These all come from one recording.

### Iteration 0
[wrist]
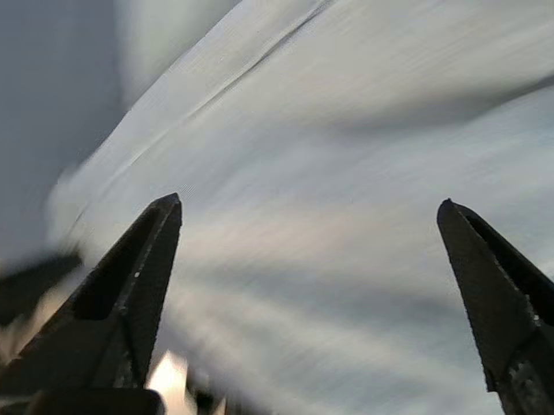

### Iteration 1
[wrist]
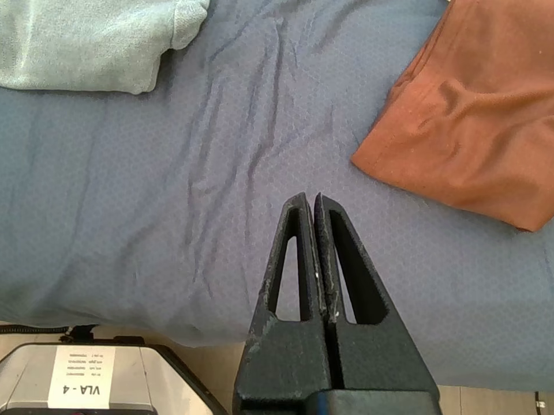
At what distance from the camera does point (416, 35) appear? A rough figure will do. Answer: about 33 cm
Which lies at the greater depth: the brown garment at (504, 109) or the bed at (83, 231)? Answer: the bed
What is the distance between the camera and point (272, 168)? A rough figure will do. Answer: about 32 cm
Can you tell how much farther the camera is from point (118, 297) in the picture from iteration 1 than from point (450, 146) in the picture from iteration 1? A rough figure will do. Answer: about 4 cm
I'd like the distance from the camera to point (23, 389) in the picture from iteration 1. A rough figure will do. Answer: about 61 cm
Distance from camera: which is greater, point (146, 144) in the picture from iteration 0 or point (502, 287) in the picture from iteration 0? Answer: point (146, 144) in the picture from iteration 0
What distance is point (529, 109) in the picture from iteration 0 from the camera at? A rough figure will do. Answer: about 17 cm
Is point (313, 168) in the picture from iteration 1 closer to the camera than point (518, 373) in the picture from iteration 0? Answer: no
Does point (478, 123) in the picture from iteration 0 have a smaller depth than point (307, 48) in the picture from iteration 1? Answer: yes
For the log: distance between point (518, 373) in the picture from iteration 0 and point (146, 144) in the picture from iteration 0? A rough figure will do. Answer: about 24 cm
